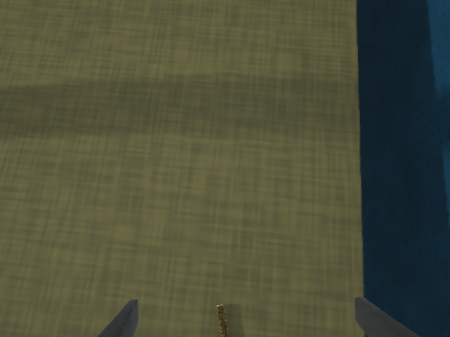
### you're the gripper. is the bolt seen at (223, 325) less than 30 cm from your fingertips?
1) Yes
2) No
1) Yes

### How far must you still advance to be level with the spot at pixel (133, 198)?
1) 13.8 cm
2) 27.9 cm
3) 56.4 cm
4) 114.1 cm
2) 27.9 cm

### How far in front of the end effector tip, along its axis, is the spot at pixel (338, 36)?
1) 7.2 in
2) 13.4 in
2) 13.4 in

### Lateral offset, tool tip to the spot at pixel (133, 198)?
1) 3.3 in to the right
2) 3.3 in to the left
2) 3.3 in to the left

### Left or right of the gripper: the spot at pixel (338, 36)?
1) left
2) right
2) right

